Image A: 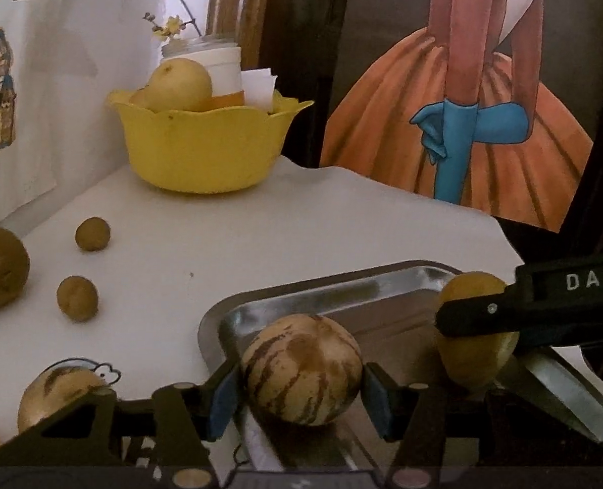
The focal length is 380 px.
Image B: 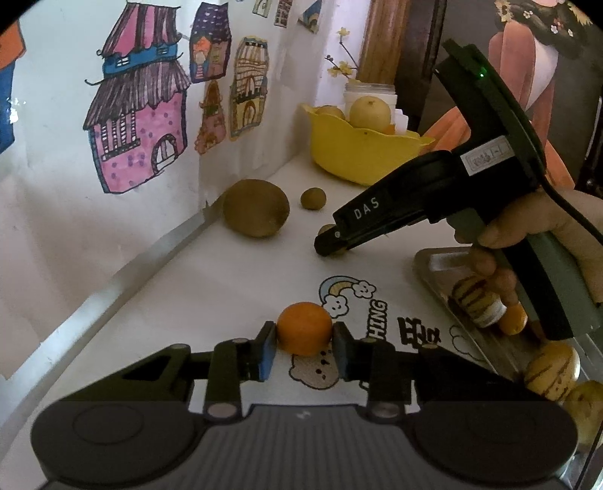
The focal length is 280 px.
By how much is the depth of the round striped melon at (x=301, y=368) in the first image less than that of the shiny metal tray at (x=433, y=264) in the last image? 13.2 cm
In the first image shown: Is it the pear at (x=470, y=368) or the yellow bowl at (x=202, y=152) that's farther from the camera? The yellow bowl
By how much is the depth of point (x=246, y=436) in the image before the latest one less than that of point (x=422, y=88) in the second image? 44.7 cm
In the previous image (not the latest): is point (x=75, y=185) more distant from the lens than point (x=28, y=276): Yep
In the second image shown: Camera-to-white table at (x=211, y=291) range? 19.2 cm
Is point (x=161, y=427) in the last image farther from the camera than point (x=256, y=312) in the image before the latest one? Nope
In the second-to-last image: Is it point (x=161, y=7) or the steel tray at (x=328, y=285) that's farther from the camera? Point (x=161, y=7)
